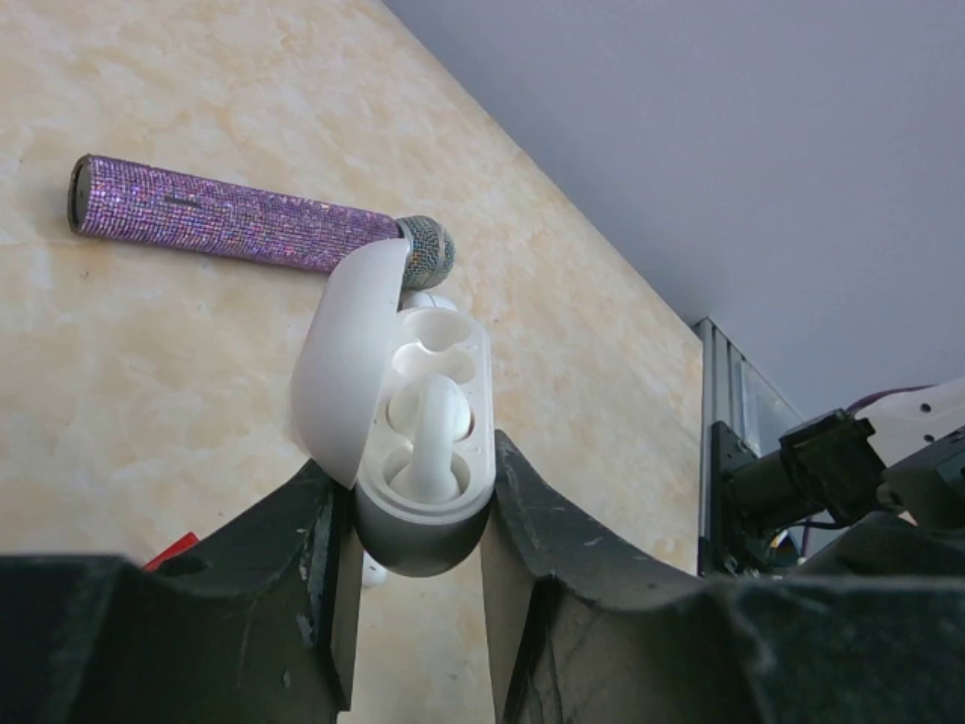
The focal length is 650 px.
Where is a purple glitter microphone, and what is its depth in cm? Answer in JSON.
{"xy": [134, 202], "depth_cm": 30.6}
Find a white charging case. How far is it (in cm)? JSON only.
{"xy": [374, 347], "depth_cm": 10.6}
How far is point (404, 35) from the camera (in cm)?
71.2
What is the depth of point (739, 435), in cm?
70.7
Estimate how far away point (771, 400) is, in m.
0.839
